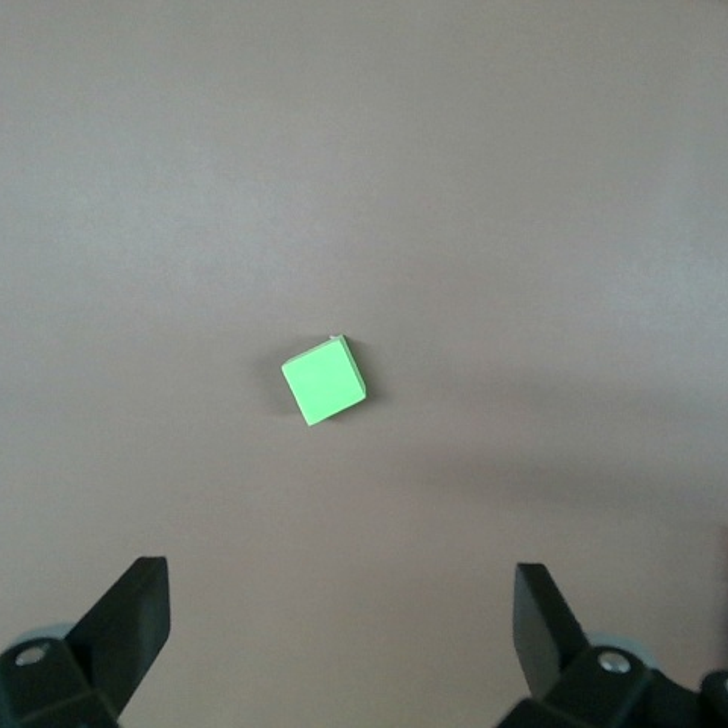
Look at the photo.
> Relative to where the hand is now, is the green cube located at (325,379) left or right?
left
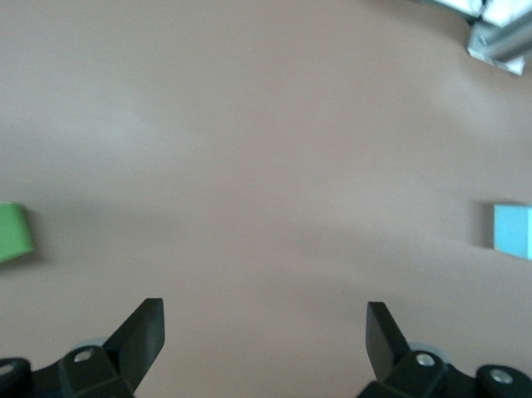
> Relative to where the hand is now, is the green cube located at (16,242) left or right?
left
